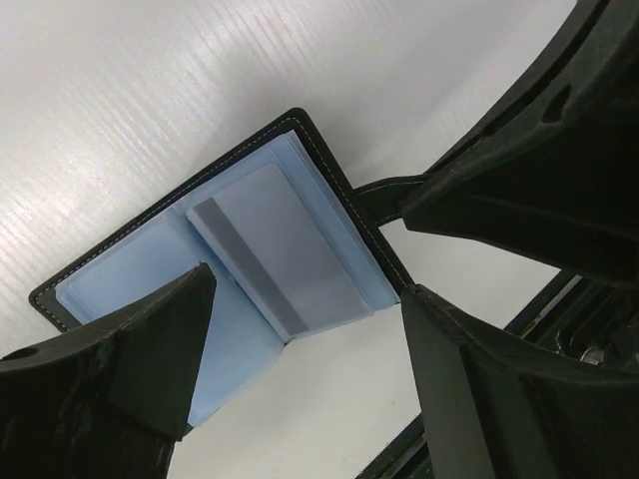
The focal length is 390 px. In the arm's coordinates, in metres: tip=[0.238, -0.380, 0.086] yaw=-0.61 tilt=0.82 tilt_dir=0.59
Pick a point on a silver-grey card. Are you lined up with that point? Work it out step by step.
Silver-grey card: at (275, 249)
Going straight down, the gripper lands at: (277, 273)
Gap right in the image ≈ -0.001 m
Gap up in the image ≈ 0.012 m
Image right, in the arm's axes = (cos(yaw), sin(yaw)) = (cos(-0.61), sin(-0.61)) = (0.820, -0.573)
Image up, in the arm's axes = (-sin(yaw), cos(yaw)) = (0.573, 0.820)
Move = gap right × image right + gap up × image up = -0.001 × (0.820, -0.573) + 0.012 × (0.573, 0.820) = (0.006, 0.010) m
New position = tip + move = (0.238, -0.380) + (0.006, 0.010) = (0.244, -0.370) m
Distance to move = √(0.006² + 0.010²) = 0.012 m
Lined up (within 0.02 m)? 0.012 < 0.02, so yes
